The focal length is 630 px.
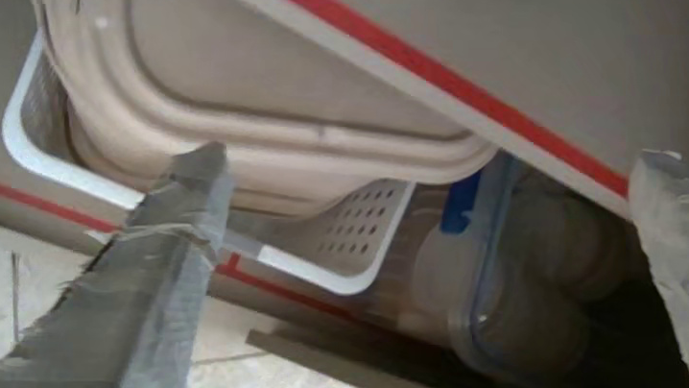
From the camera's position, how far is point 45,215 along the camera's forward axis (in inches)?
21.00

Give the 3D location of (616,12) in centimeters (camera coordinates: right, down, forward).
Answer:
(12.3, -8.2, 27.4)

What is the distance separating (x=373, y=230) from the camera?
0.476 metres

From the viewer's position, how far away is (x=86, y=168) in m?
0.381

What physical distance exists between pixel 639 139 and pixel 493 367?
0.844 feet

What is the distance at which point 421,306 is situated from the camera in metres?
0.540

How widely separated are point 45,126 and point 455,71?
0.251 m

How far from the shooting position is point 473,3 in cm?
23.8

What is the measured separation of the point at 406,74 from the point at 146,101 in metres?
0.121

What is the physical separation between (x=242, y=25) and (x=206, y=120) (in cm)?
4.7

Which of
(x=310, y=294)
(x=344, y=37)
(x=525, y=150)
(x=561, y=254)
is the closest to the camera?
(x=344, y=37)

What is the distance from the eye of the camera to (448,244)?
513mm

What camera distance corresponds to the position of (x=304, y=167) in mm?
311

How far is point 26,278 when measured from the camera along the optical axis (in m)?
0.595

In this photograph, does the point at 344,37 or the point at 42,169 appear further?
the point at 42,169

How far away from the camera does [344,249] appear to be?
495 mm

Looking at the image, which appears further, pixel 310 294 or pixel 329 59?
pixel 310 294

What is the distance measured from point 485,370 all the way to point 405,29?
0.329 metres

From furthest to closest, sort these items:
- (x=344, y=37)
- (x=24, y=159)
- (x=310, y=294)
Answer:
(x=310, y=294), (x=24, y=159), (x=344, y=37)

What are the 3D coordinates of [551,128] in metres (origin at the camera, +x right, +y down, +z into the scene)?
(0.085, -0.027, 0.252)

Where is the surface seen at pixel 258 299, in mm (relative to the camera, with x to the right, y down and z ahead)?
(-82, 101, 602)

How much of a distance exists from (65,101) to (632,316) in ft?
1.589

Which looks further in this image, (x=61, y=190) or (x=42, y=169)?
(x=61, y=190)
